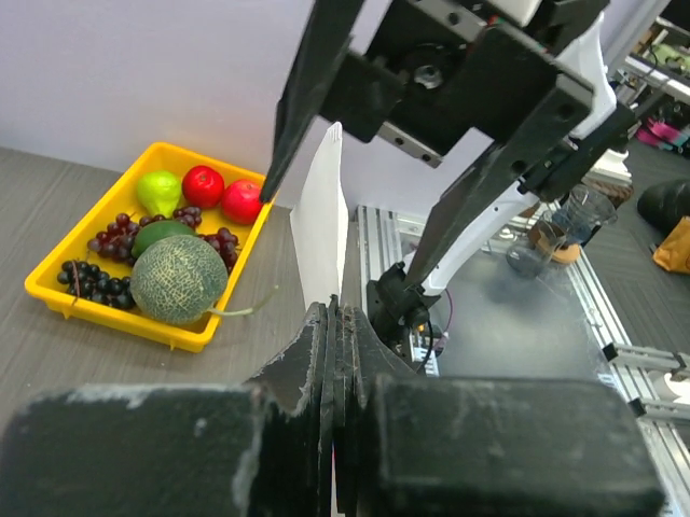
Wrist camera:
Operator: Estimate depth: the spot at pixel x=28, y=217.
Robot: About 0.674 m.
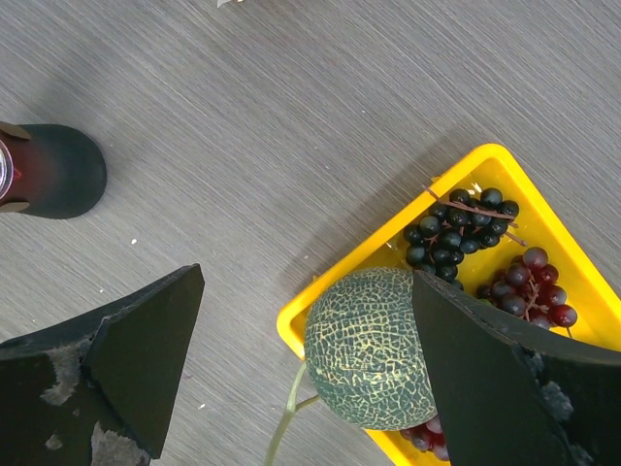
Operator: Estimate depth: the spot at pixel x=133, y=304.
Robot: About 0.101 m.
